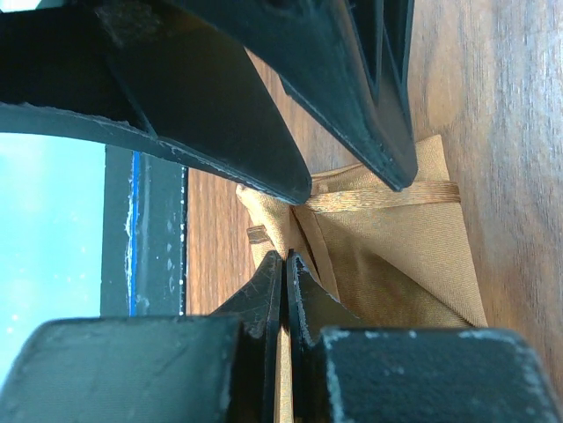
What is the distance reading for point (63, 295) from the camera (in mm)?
350

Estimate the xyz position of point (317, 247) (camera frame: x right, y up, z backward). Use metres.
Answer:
(0.013, -0.013, -0.154)

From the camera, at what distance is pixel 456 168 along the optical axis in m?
0.14

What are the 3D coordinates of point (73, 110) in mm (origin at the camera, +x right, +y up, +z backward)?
(-45, 22, -71)

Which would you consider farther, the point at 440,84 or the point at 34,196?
the point at 34,196

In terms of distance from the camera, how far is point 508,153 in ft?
0.44

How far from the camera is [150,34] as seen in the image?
0.284ft

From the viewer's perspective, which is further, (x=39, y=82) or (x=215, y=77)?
(x=215, y=77)

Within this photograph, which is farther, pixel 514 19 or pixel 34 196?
pixel 34 196

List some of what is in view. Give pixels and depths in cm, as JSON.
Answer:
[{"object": "napkin", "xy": [387, 256], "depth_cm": 14.5}]

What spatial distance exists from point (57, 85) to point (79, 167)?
317 millimetres

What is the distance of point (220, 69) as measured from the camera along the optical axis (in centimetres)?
10.4

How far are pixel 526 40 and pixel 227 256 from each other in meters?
0.18

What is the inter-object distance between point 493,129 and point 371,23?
0.287ft

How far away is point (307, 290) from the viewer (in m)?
0.10

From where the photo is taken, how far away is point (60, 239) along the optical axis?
36.0cm

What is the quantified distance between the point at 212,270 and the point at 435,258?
0.14 meters

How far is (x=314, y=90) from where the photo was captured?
0.07m
